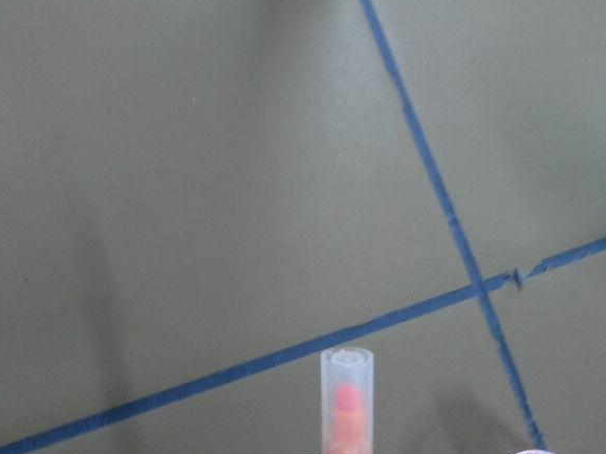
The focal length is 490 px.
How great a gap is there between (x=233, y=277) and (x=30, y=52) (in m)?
0.245

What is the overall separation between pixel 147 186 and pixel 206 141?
5.8 centimetres

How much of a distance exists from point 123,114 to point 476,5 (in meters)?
0.328

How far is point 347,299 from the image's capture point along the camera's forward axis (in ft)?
1.226

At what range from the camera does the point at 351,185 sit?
395mm

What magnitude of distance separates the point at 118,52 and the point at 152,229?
15.2cm

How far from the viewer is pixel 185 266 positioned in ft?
1.210

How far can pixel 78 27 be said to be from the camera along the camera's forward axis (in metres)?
0.405

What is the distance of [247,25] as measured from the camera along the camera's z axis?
1.375ft

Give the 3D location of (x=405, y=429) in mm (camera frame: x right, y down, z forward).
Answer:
(75, 148, 355)

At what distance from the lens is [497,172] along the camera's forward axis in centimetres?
40.9

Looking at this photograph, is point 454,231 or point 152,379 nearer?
point 152,379

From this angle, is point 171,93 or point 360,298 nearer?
point 360,298

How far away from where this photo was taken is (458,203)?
400 millimetres

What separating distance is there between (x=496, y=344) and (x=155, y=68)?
351 mm

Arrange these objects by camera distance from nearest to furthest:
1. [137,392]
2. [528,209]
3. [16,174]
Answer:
1. [137,392]
2. [16,174]
3. [528,209]

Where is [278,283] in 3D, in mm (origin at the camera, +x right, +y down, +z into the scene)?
(-19, 43, 372)

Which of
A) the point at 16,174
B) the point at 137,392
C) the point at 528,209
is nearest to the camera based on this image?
the point at 137,392

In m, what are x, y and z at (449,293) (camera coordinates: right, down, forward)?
(0.115, 0.052, 0.382)

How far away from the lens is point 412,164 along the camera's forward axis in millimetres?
404

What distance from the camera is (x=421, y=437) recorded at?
1.164ft

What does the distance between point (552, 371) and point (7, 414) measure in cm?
39.7

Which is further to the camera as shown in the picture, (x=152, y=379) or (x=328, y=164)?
(x=328, y=164)
